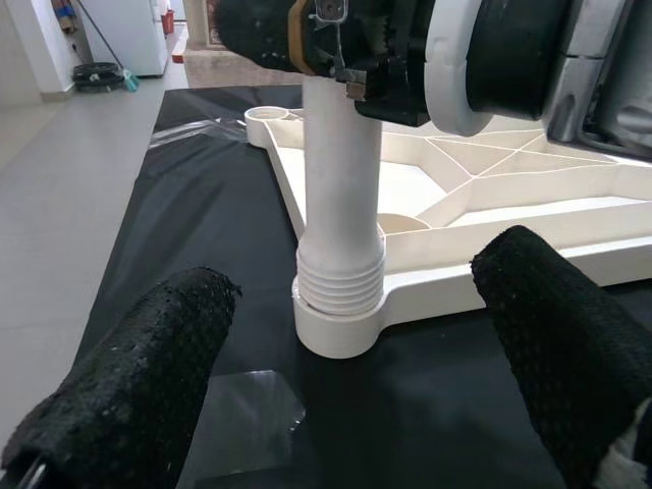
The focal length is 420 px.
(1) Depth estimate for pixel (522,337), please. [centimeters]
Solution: About 7.9 centimetres.
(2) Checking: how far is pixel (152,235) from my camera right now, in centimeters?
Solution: About 31.8 centimetres.
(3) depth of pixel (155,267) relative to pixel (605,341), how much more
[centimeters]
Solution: About 22.6 centimetres.
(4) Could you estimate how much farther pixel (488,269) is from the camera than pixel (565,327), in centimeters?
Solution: About 2.6 centimetres.
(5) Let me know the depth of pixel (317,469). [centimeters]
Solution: About 17.6 centimetres.
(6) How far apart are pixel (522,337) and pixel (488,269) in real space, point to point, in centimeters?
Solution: About 2.0 centimetres.
